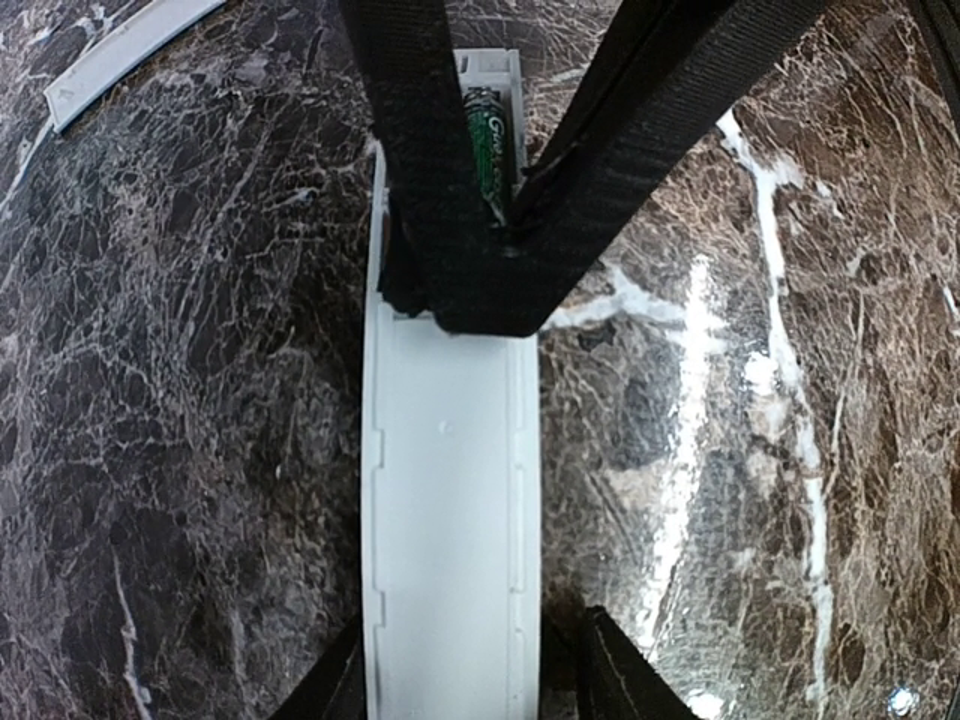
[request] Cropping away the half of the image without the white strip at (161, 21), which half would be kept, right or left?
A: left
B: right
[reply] A
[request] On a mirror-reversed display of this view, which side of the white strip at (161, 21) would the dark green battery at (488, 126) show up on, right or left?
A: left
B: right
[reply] A
